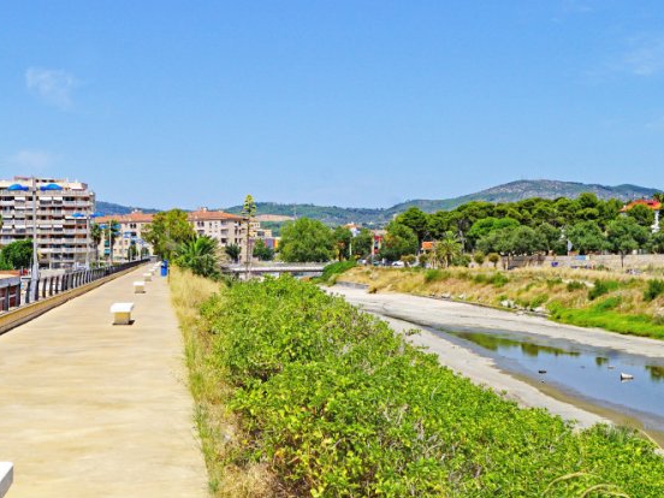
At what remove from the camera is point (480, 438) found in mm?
6582

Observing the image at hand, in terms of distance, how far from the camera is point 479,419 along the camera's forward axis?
6959 millimetres

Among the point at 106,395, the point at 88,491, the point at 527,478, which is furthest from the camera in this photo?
the point at 106,395

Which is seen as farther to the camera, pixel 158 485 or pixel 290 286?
pixel 290 286

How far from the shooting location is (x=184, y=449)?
9.62 m

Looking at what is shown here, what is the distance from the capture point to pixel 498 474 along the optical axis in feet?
16.9

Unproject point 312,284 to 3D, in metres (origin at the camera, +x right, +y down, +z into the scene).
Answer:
(-0.51, 0.90, 24.12)

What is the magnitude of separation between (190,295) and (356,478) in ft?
89.4

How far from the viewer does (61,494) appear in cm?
769

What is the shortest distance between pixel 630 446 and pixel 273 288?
14502 mm

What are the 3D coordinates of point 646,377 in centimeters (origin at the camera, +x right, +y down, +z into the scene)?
(1051, 428, 3302)

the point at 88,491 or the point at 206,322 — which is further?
the point at 206,322

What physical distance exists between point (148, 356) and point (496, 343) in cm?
3039

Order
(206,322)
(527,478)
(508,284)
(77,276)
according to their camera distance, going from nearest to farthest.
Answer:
(527,478)
(206,322)
(77,276)
(508,284)

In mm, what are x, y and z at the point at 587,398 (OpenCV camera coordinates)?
(7164, 4202, 27606)

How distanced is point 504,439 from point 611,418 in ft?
61.2

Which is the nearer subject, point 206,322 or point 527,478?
point 527,478

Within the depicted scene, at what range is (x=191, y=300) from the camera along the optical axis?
30.8 metres

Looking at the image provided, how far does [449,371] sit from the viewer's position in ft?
33.2

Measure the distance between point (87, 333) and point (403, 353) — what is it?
13.4 m

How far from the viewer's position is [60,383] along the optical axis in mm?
14143

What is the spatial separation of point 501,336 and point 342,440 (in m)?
44.7

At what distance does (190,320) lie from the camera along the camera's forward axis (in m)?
23.9
